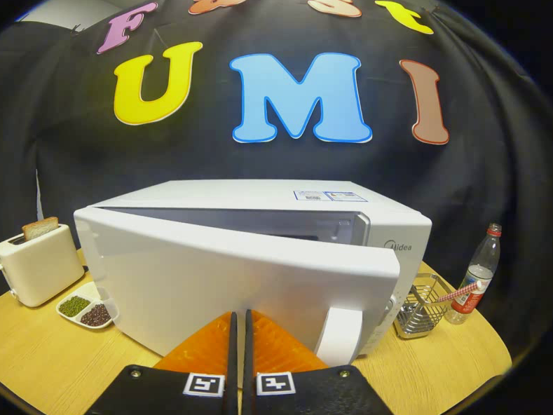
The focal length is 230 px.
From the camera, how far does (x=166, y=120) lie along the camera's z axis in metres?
0.534

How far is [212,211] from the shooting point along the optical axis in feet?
0.674

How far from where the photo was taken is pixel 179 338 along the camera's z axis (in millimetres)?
176

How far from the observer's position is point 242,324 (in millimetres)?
135

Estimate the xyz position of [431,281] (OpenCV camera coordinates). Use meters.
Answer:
(0.302, 0.150, 0.342)

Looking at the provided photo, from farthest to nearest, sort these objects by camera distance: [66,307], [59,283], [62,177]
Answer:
[62,177] > [59,283] > [66,307]

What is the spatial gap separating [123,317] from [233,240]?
0.784 feet

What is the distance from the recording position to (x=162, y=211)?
0.210m

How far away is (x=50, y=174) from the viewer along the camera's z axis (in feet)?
1.714

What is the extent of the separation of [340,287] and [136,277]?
0.554 feet

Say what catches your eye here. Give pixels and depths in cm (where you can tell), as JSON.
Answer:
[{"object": "cream toaster", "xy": [38, 263]}, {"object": "wire basket", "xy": [421, 308]}, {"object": "white microwave", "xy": [280, 202], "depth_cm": 22.7}, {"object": "round wooden table", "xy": [20, 354]}, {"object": "plastic bottle", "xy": [476, 277]}]

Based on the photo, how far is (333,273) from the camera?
111 millimetres

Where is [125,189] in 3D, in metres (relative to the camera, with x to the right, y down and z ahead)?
(-0.441, -0.069, 0.573)

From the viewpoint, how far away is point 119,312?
215mm

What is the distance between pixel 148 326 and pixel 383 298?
23.8 centimetres

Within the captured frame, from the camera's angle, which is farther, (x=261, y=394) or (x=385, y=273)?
(x=385, y=273)

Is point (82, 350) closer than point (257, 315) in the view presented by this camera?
No

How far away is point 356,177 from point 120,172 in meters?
0.657
